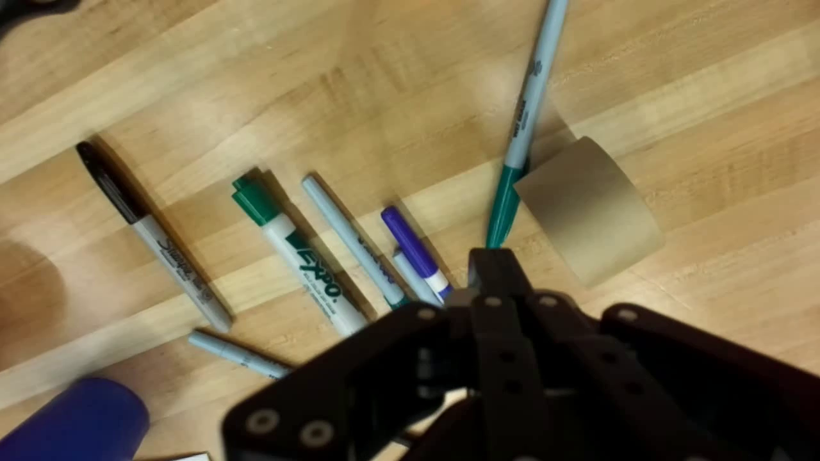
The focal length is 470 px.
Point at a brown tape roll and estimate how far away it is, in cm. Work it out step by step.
Pixel: (579, 194)
Edge pixels: (553, 157), (628, 266)
Size in the image = sqrt((628 - 553)^2 + (266 - 157)^2) = 132 px
Actual size: about 6.1 cm
Depth = focal length * actual size / size in the image = 470 * 6.1 / 132 = 21.7 cm
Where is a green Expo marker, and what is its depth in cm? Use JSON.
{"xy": [252, 196], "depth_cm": 25.8}
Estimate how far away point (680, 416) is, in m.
0.08
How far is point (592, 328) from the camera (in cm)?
11.8
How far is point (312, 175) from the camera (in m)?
0.27
